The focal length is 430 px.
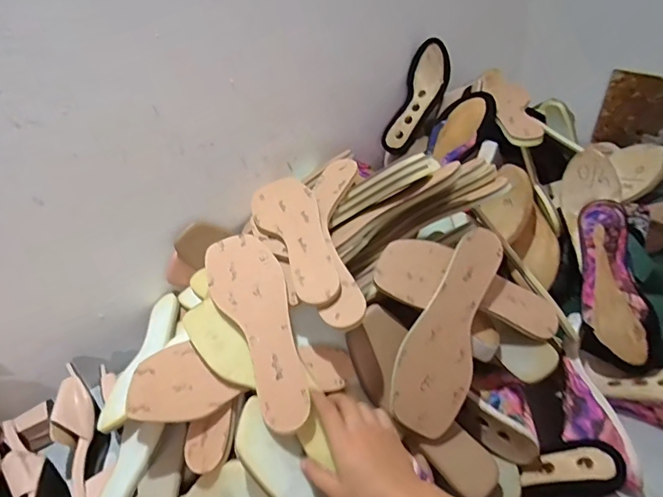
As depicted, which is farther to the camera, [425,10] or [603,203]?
[425,10]

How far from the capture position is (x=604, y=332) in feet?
1.969

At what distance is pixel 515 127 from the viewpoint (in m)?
0.702

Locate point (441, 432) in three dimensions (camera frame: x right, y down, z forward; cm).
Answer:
(12.4, 20.7, 48.6)

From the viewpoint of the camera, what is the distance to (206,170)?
700mm

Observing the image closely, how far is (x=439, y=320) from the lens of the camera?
0.492 meters

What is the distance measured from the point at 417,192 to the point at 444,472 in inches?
12.55

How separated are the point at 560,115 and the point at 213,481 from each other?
77.8cm

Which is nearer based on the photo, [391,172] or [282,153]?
[391,172]

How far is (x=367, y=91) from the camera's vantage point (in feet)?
2.961

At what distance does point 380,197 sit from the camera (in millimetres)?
551

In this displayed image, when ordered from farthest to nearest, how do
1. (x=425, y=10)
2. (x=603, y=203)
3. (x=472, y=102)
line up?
1. (x=425, y=10)
2. (x=472, y=102)
3. (x=603, y=203)

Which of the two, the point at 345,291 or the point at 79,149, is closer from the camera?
the point at 345,291

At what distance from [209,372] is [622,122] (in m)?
1.085

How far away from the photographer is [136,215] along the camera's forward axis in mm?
658

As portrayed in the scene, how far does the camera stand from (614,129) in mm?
1042

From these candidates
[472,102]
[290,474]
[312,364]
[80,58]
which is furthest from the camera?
[472,102]

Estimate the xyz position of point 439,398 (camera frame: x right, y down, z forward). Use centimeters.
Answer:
(12.2, 16.9, 48.6)

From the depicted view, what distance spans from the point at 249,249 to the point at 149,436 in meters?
0.259

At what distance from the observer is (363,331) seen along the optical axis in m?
0.517

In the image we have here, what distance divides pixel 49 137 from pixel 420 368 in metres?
0.532

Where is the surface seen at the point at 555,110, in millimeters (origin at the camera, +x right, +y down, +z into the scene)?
(400, -246, 769)

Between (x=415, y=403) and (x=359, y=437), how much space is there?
0.097 meters
